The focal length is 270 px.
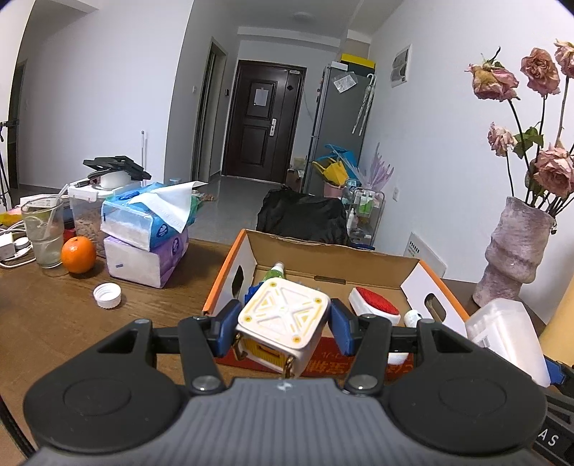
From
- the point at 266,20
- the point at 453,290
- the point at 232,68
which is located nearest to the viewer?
the point at 453,290

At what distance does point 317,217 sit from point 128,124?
2.205m

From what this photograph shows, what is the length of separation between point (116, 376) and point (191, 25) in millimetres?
3065

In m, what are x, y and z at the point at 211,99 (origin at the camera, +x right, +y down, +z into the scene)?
(-1.090, -2.067, 3.479)

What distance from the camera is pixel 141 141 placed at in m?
2.315

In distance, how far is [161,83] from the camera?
209.8 centimetres

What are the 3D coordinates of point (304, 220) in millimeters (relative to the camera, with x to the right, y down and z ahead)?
(104, -101, 1512)

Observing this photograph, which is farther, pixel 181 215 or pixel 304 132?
pixel 304 132

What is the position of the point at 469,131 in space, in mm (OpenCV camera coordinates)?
(835, -489, 936)

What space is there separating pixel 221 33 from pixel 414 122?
3.017m

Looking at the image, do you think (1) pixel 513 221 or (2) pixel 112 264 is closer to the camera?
(2) pixel 112 264

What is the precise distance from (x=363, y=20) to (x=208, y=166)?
297.2 cm

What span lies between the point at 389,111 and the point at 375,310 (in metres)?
2.244

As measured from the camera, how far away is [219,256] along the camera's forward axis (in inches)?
19.41

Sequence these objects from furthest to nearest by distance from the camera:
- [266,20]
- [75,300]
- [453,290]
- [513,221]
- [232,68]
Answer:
[232,68], [266,20], [453,290], [513,221], [75,300]

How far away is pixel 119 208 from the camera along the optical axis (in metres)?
0.325

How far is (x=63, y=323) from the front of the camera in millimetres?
244

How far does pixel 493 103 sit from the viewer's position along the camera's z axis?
0.740 m

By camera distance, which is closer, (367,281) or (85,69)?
(367,281)

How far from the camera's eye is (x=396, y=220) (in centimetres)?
169.6

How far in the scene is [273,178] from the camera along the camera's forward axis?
15.333 ft

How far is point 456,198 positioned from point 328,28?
11.857 feet

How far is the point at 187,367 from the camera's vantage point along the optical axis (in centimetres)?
6.6
